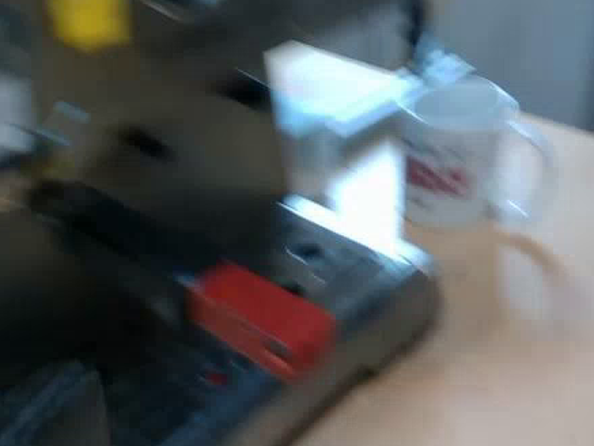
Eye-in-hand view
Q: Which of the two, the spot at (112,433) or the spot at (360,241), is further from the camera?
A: the spot at (360,241)
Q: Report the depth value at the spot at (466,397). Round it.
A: 0.48 meters
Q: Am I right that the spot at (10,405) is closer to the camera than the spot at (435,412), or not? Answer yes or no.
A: yes
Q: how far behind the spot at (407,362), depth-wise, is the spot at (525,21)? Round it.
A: 1.02 meters
